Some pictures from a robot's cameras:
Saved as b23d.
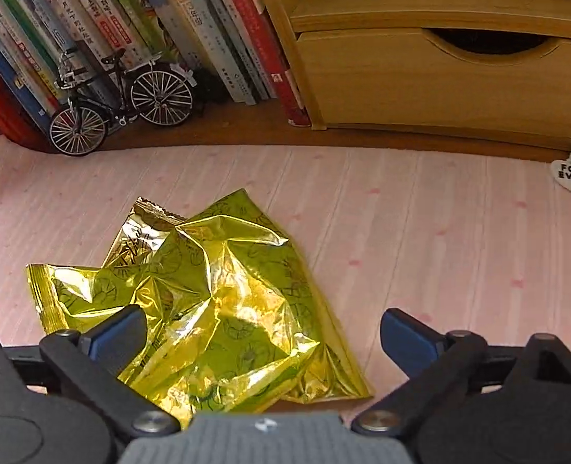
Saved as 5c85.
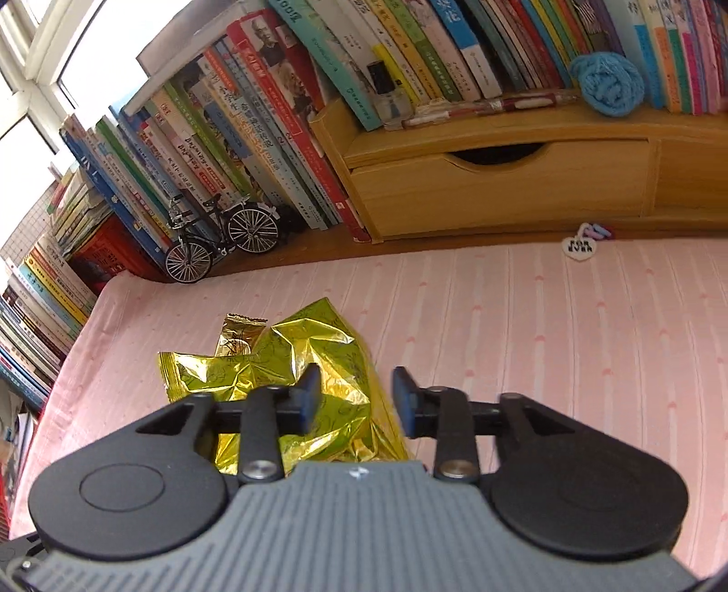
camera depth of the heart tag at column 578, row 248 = 8.3 inches
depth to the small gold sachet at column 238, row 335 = 10.8 inches
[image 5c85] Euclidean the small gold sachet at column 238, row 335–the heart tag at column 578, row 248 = 11.0 inches
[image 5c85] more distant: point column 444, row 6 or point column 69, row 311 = point column 69, row 311
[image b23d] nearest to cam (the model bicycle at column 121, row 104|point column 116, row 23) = point column 116, row 23
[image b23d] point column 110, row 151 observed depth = 14.1 inches
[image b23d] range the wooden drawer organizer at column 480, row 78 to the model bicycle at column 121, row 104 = 12.4 inches
